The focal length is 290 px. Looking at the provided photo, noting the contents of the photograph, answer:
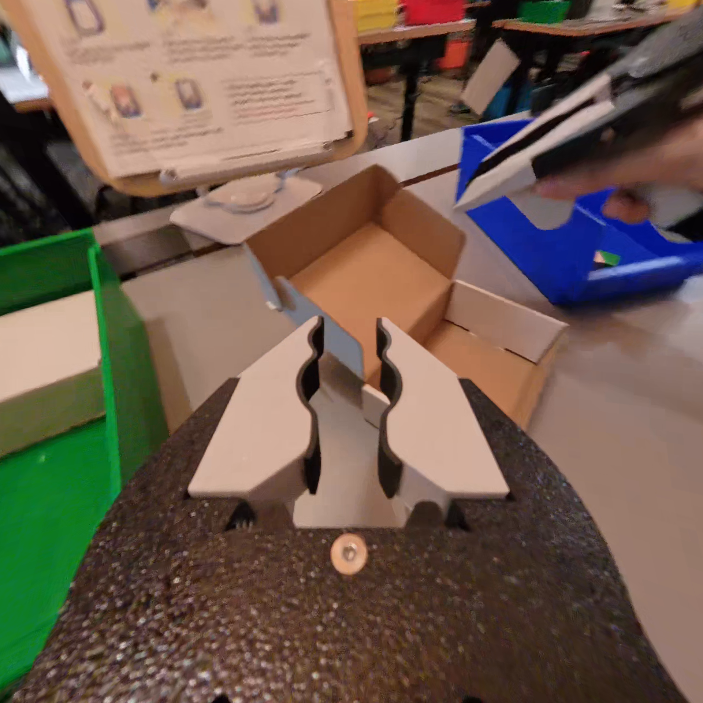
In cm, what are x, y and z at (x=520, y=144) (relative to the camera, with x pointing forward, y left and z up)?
(22.3, -12.8, 15.7)

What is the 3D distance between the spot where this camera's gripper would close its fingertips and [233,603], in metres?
0.122

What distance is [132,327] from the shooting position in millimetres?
275

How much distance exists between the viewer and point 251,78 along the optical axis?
34.0cm

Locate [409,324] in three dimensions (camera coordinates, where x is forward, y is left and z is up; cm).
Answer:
(25.4, -5.0, 2.3)

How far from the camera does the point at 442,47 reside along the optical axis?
1701 mm

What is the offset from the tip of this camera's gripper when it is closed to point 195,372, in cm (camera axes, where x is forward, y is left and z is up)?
(14.2, 15.6, -3.5)

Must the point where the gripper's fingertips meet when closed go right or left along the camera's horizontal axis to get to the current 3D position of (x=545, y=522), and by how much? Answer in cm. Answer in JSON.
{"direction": "right", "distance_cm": 3.8}

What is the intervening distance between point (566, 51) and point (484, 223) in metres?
3.603

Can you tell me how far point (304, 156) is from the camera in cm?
37.4

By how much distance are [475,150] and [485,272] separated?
0.175 m

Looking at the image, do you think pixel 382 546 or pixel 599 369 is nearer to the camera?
pixel 382 546

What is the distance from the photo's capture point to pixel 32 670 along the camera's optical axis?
0.141 ft

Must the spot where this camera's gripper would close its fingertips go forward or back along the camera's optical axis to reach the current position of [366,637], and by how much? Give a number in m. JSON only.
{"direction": "back", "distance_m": 0.111}

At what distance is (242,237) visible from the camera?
43.6cm

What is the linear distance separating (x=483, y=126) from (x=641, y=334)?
0.347 metres

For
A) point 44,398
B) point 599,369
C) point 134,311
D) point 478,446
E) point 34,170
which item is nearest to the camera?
point 478,446

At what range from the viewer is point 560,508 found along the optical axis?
0.060 m

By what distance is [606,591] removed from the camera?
4.9 cm

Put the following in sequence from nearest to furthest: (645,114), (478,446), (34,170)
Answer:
(478,446), (645,114), (34,170)

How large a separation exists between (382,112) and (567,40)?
5.426 feet

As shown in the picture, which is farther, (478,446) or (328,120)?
(328,120)

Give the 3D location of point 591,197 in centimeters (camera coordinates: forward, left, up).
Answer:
(45.8, -37.3, 23.9)

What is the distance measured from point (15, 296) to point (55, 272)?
0.040 metres

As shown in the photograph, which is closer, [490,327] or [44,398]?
[44,398]

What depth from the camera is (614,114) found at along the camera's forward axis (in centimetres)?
15.1

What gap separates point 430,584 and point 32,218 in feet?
8.182
